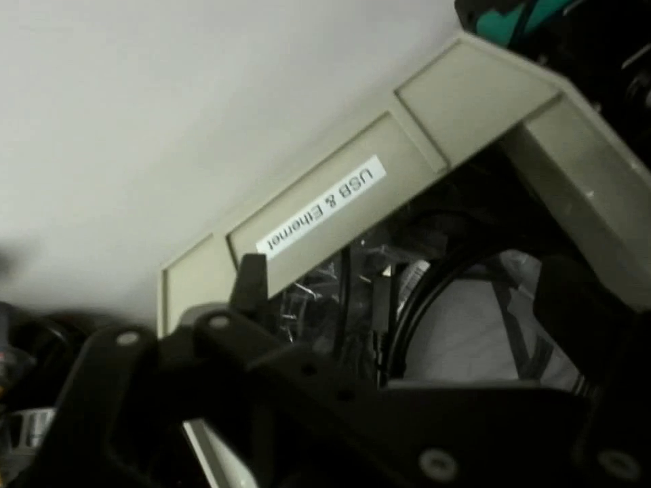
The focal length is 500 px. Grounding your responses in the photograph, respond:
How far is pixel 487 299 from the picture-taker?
306 mm

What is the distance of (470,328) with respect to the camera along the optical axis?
30.6 cm

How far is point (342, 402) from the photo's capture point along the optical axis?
0.081 metres

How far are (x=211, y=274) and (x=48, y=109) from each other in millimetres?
102

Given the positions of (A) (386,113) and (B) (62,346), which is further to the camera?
(B) (62,346)

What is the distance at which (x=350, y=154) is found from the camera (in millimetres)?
227

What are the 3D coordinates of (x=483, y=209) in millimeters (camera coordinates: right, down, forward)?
(89, -20, 282)

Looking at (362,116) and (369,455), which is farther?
(362,116)

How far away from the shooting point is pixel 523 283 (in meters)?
0.303

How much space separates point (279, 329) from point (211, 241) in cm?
5.9

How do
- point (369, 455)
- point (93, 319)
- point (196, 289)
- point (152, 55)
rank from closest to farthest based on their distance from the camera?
point (369, 455) < point (152, 55) < point (196, 289) < point (93, 319)

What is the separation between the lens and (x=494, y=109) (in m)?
0.202

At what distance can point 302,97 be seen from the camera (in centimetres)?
25.5

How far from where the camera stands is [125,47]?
20.7 centimetres

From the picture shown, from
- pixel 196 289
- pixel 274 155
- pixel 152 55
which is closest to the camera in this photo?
pixel 152 55

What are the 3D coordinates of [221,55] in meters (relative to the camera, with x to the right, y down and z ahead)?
(-0.047, -0.085, 0.223)

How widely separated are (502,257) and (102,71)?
23.4 centimetres

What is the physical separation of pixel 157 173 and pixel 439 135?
0.481 feet

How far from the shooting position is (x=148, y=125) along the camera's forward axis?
0.238 metres

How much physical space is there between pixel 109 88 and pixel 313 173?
0.098 metres

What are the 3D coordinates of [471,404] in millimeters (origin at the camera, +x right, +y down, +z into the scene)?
(27, 29, 91)

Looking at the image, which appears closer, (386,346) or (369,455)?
(369,455)

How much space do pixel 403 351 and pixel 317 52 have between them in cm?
16.6
